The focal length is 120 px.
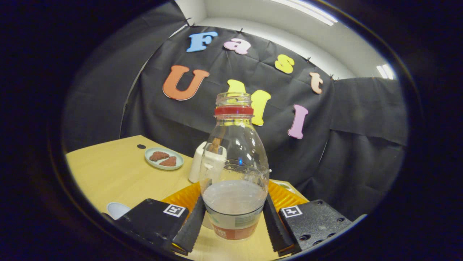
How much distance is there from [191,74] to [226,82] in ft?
0.894

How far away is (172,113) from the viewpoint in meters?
0.717

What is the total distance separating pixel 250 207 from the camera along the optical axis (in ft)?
0.253

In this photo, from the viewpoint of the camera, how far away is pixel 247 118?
0.289 ft

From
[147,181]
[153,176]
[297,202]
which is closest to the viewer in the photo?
[297,202]

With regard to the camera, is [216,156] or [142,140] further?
[142,140]

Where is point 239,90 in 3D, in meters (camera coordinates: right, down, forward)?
(0.024, -0.353, 0.778)

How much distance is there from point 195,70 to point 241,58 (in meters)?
0.378

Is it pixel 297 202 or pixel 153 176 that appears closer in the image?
pixel 297 202

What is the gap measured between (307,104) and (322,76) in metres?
0.541

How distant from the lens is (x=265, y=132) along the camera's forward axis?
0.827 m

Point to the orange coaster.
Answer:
(285, 197)

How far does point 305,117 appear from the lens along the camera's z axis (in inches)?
34.15

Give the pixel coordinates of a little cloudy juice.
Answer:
[234, 199]

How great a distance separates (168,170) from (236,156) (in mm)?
478

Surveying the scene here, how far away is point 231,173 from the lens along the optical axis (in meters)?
0.078

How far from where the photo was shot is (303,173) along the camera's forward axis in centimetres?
92.1

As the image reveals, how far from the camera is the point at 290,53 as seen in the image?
0.813 m

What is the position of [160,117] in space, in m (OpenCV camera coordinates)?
(-0.522, -0.138, 0.705)

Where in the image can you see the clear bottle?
[234, 170]

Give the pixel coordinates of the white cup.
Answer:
(117, 210)
